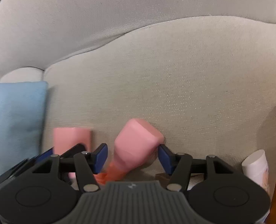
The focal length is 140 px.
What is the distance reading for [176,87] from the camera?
7.82 inches

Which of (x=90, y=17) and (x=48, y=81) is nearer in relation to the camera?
(x=90, y=17)

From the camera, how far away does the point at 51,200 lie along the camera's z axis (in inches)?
1.63

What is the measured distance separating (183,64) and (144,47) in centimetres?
7.9

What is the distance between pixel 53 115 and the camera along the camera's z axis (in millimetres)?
289

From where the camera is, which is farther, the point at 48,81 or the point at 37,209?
the point at 48,81

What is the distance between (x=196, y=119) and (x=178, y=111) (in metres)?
0.028

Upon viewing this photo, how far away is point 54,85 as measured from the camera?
0.313m

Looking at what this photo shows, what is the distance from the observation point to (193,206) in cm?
4.4

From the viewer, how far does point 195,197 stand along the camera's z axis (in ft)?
0.159

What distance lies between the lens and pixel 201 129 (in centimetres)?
17.4

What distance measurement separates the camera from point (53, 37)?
25.8 centimetres

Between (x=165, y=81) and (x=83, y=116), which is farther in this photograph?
(x=83, y=116)

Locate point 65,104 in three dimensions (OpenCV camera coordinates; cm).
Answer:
(-15.7, -1.8, 27.9)

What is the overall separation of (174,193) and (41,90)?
1.041 ft

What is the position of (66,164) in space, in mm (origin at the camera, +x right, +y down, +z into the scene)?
(-45, 34, 78)

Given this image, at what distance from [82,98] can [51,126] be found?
0.116 m
